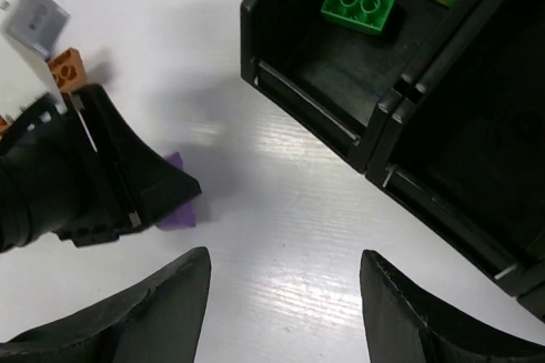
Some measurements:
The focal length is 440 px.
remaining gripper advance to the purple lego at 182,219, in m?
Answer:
0.139 metres forward.
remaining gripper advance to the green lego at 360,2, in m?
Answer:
0.219 metres forward.
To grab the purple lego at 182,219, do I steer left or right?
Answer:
Easy: left.
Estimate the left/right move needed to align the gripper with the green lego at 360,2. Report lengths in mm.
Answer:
It comes to 46 millimetres right.
